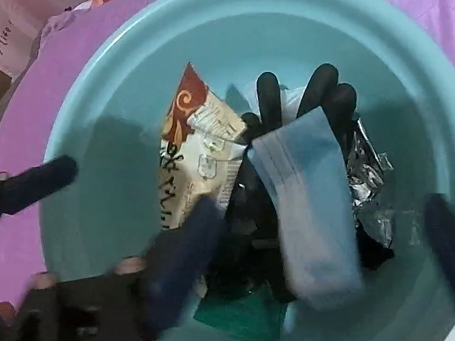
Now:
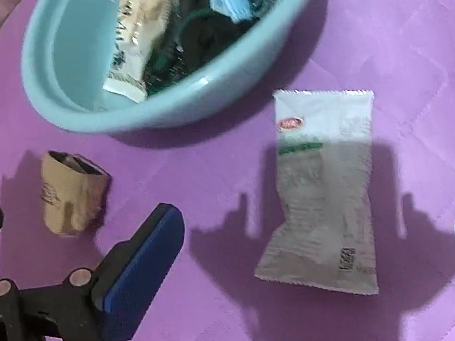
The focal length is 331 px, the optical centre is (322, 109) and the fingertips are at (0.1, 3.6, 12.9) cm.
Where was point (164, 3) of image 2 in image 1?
[222, 185]
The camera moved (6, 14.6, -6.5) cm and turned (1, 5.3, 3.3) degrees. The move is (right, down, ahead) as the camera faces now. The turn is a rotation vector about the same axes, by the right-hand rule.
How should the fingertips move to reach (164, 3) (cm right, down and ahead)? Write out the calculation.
In image 1: (222, 185)
Lens distortion: too large to triangulate
Depth by eye ~ 25.4 cm
Right of the camera ~ -13.7 cm
Down from the camera ~ -9.2 cm
Offset = (right, down, depth) - fingertips = (-13.7, -9.2, 25.4) - (0.1, 3.6, 12.9) = (-13.8, -12.8, 12.5) cm
Would the fingertips close on that exact spot? no
